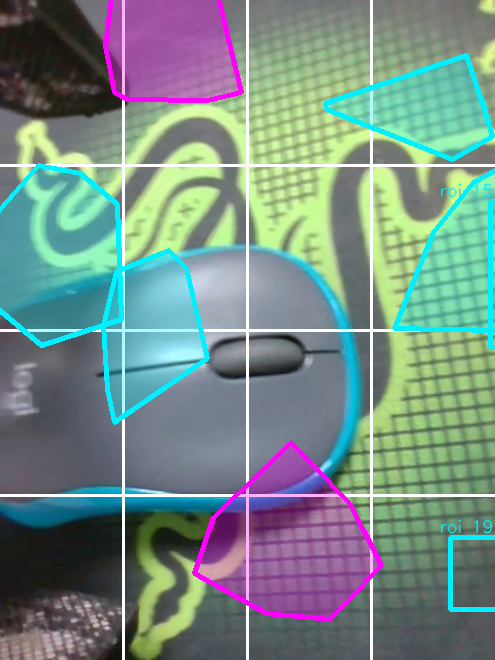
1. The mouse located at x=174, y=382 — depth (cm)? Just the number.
12.8
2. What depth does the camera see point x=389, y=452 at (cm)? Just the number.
14.2
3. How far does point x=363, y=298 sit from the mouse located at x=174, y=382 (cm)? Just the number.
5.0
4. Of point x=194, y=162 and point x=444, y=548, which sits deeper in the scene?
point x=194, y=162
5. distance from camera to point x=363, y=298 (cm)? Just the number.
14.8
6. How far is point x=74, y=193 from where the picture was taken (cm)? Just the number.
18.0
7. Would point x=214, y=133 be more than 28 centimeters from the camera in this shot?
No
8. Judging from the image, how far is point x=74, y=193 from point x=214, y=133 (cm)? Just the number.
4.4
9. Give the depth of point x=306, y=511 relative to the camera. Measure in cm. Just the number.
14.5
